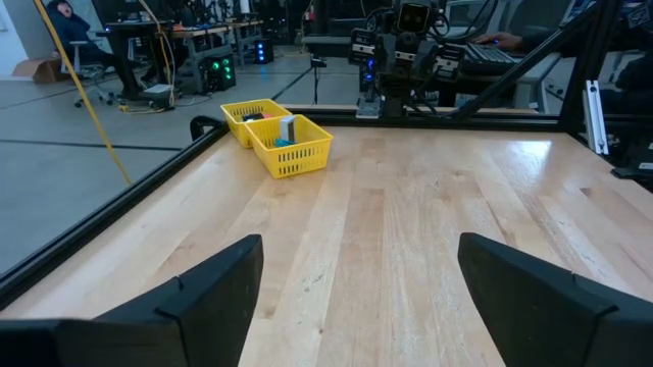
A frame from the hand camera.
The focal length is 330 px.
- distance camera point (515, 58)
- It's 914 millimeters away.
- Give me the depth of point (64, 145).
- Around 3158 millimeters.
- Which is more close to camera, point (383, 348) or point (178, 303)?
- I'd say point (178, 303).
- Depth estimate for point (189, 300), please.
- Roughly 64 millimeters.
